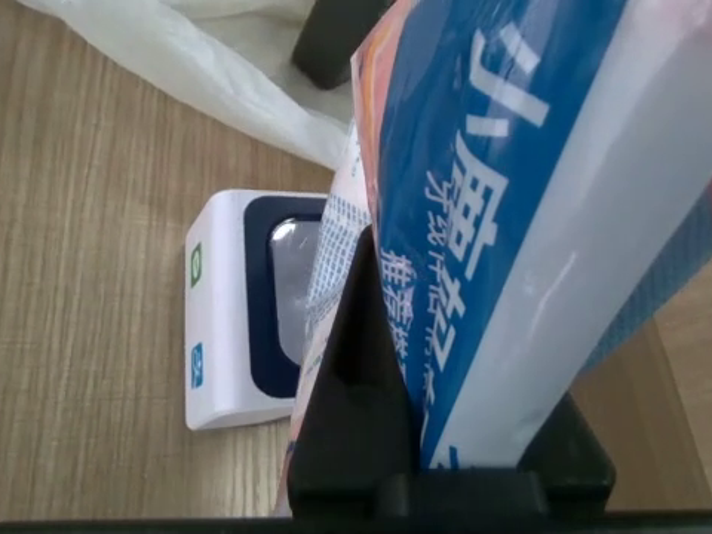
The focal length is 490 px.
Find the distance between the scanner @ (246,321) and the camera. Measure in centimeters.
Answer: 18.7
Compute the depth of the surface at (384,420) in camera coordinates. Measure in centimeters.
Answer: 7.0
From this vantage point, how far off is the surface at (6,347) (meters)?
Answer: 0.197
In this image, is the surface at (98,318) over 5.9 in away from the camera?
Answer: yes
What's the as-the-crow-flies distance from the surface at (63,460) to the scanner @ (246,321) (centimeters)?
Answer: 9.1
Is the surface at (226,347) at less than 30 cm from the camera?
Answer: yes
